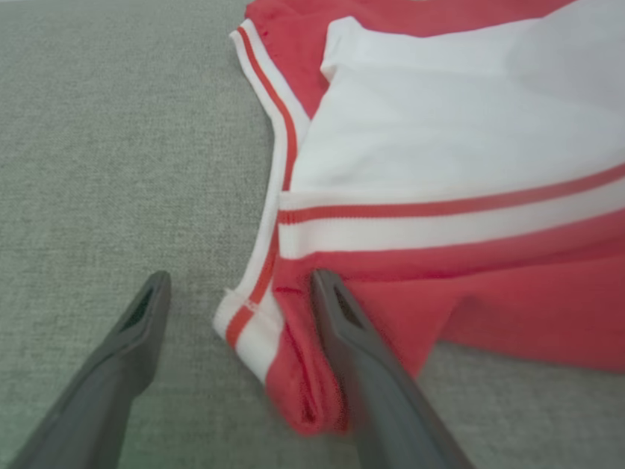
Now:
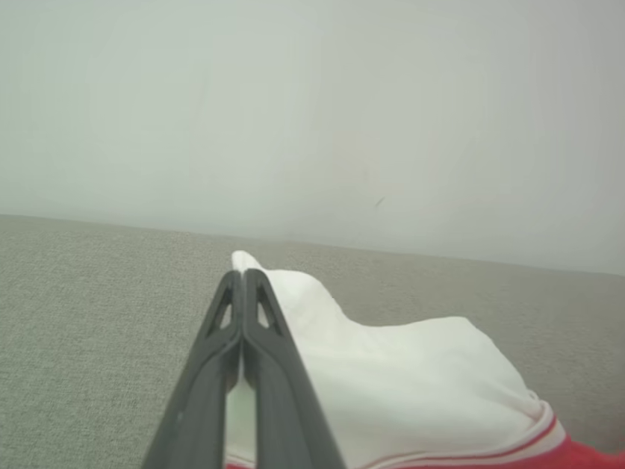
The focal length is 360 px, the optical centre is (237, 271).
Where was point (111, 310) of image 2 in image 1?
[115, 48]
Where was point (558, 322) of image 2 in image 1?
out of view
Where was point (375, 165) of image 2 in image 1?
out of view
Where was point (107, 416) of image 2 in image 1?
[123, 158]
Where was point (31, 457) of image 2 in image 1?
[21, 213]
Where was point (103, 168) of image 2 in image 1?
out of view
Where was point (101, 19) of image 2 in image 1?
out of view
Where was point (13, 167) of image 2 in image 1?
out of view
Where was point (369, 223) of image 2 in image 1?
out of view
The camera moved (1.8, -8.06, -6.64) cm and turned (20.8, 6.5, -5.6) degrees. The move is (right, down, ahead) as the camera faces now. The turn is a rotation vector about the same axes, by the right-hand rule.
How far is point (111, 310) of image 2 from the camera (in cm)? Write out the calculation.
Match in image 1: (115, 48)
Lens distortion: small
Without the rotation = (115, 48) rotated by (-20.8, -6.5, 5.6) degrees = (103, 185)
Parallax in y = 185 - 310 = -125 px
Pixels from centre = 185 - 271 = -86 px
Depth = (focal length × move down - pixels from centre × move ahead) / parallax = (360 × (-8.06) - (-86) × (-6.64)) / (-125) = (-2901.6 - 571.04) / (-125) = -3472.64 / (-125) = 27.8 cm
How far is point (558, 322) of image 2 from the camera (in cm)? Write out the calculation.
Match in image 1: out of view, so can't triangulate
Depth ≈ 33.1 cm
